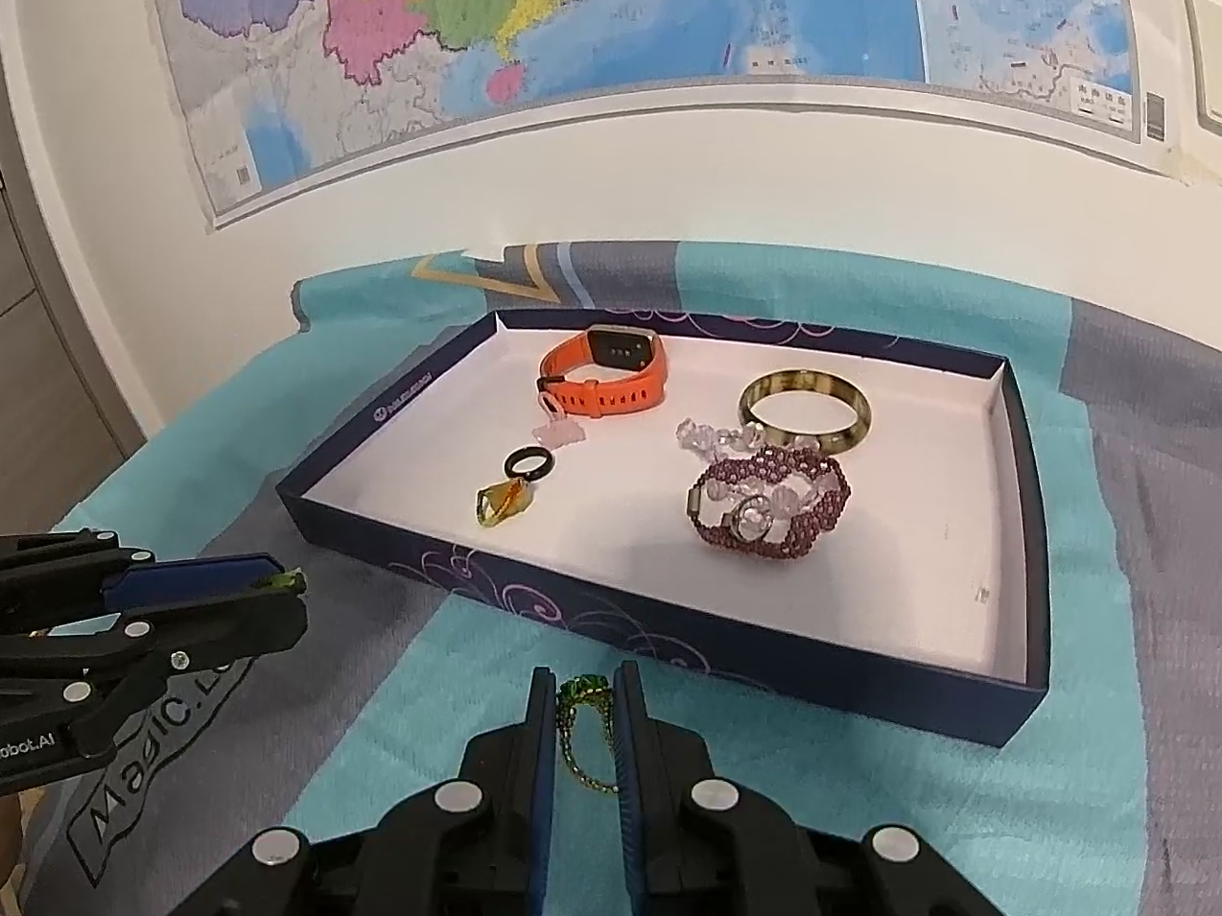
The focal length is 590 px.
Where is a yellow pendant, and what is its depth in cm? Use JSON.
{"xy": [509, 497], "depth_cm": 23.8}
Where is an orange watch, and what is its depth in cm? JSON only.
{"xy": [632, 350], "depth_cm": 30.4}
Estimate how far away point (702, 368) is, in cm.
29.7
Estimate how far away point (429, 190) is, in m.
0.42
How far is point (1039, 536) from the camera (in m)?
0.14
